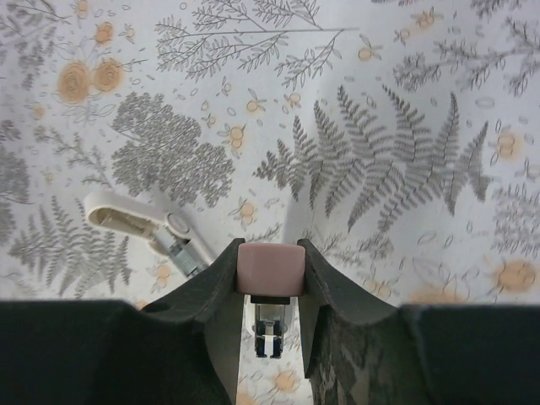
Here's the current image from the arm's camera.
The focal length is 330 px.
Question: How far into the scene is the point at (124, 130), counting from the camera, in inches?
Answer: 11.5

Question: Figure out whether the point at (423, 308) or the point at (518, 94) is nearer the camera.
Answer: point at (423, 308)

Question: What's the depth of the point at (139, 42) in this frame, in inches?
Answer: 11.2

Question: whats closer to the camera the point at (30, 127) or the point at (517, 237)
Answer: point at (517, 237)

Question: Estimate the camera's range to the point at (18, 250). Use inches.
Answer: 13.3

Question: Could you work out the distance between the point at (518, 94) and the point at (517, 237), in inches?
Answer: 3.5

